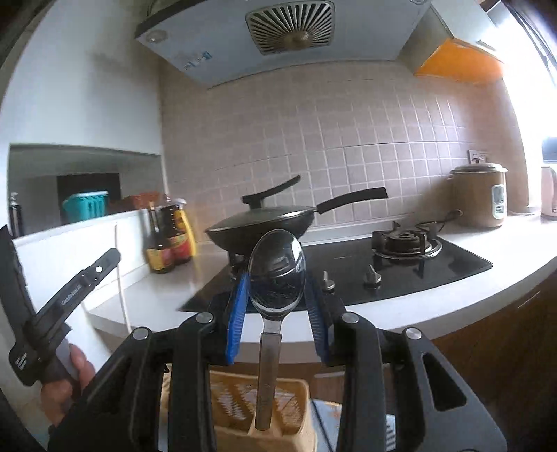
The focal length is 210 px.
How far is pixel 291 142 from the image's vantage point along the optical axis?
81.4 cm

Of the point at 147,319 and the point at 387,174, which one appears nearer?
the point at 147,319

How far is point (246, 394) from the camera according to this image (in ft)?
0.64

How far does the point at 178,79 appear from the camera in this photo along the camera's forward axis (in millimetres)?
822

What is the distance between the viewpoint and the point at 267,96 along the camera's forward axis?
31.05 inches

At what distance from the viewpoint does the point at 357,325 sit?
0.07 m

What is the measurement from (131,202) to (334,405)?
0.95m

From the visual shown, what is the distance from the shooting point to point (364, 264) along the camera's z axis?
1.699ft

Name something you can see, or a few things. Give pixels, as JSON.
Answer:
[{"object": "tan basket", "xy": [236, 430]}]

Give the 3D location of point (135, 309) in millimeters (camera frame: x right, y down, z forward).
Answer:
(-371, 217, 437)

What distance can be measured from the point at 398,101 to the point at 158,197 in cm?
117.0

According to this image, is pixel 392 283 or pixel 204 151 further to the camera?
pixel 204 151

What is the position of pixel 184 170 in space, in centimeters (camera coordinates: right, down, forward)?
(-43.2, -26.0, 90.5)

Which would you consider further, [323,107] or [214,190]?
[214,190]

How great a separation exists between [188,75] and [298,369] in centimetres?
100.6

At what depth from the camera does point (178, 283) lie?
600 mm

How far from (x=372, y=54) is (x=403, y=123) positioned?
13.86 inches

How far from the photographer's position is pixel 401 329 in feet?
0.85
